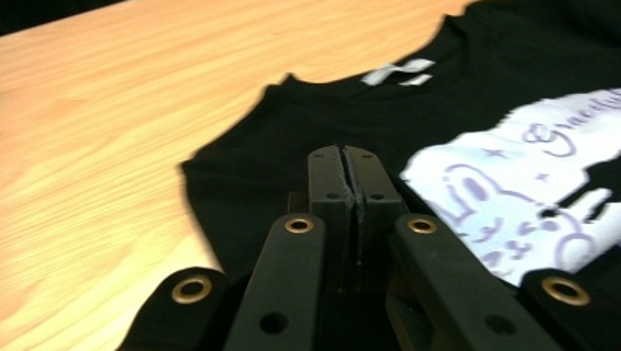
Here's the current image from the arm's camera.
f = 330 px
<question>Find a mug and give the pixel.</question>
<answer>This image doesn't seem to have a mug in it.</answer>
